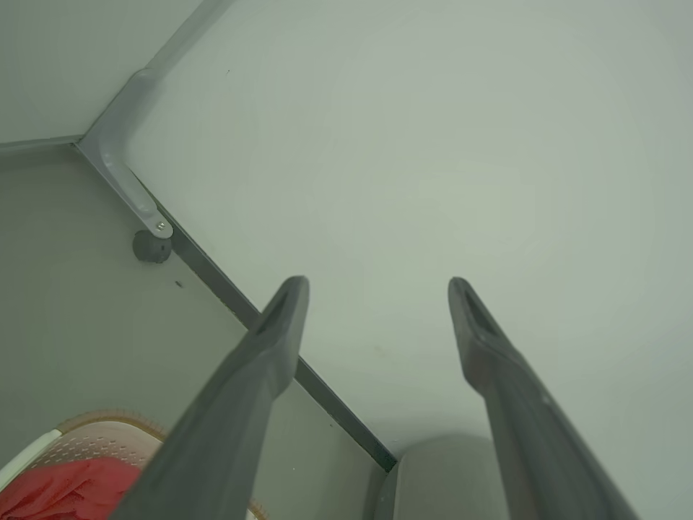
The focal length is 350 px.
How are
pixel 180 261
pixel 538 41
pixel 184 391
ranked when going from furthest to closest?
pixel 180 261
pixel 184 391
pixel 538 41

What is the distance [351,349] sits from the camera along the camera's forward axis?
2.406 ft

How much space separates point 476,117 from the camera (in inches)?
20.46

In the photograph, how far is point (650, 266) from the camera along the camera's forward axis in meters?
0.536

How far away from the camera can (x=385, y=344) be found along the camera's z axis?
709 mm

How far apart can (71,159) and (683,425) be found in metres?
1.272

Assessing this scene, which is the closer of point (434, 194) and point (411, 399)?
point (434, 194)

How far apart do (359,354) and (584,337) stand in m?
0.436

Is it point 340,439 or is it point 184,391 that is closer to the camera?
point 184,391

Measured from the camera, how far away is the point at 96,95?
54.2cm

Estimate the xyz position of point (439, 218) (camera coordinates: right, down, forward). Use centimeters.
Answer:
(15.8, -7.0, 58.7)

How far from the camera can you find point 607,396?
638 mm

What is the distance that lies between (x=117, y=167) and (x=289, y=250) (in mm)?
319

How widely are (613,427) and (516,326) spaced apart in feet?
1.077

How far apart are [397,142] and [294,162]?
17.5 centimetres

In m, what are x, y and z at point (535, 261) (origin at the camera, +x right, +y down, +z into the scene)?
(0.327, 0.003, 0.577)

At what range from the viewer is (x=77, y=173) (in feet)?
2.078

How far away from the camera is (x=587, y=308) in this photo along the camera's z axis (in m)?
0.586

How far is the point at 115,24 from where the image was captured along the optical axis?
448mm

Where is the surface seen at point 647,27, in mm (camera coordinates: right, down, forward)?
(399, -313, 428)

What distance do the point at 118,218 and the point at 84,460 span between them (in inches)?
17.19

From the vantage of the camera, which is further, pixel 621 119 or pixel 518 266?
pixel 518 266

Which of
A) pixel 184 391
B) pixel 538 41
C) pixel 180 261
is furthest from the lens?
pixel 180 261
